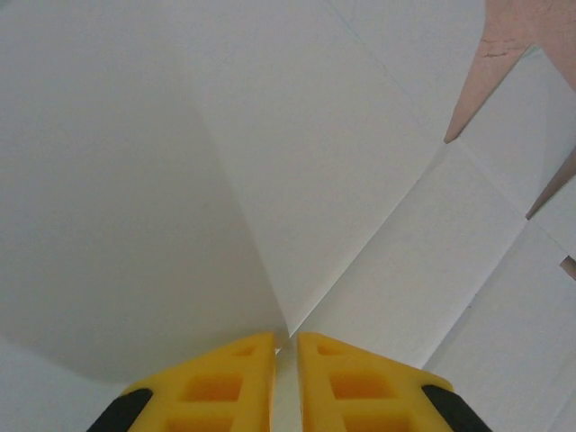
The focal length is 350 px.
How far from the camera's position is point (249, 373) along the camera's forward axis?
0.068 meters

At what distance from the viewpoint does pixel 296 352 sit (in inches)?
3.80

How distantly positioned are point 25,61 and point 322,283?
90 millimetres

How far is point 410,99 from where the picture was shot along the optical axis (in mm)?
104

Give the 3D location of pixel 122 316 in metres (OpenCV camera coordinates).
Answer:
(-0.039, 0.024, 0.086)

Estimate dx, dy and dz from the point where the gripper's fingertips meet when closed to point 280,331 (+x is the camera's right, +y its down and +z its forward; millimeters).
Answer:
(-1, -4, 3)

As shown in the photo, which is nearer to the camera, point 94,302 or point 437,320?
point 94,302

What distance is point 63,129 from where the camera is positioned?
0.081 meters

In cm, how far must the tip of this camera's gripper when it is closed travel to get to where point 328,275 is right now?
2.3

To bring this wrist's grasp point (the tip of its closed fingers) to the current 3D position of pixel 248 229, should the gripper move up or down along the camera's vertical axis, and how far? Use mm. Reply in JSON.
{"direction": "up", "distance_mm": 32}

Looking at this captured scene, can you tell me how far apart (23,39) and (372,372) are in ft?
0.342

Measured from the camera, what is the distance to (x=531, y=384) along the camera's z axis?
4.62 inches

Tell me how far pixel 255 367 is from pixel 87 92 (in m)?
0.073

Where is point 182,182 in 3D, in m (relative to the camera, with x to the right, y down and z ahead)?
(-0.025, -0.009, 0.088)

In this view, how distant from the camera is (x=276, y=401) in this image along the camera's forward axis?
0.313 ft

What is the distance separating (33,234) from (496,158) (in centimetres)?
13.1

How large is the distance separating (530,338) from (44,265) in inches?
5.73

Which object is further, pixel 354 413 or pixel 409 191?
pixel 409 191

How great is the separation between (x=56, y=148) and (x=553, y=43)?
15.2 centimetres

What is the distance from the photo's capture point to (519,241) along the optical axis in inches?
4.52

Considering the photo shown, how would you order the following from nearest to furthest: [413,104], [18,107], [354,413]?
[354,413]
[18,107]
[413,104]

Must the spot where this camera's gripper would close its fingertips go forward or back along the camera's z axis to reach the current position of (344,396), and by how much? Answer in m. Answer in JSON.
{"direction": "back", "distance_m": 0.021}

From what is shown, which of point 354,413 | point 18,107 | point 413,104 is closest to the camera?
point 354,413

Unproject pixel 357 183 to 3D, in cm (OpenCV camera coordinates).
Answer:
(2.1, -1.0, 10.0)

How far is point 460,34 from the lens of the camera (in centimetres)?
10.7

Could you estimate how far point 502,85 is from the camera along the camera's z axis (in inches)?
4.40

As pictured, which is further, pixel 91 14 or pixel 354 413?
pixel 91 14
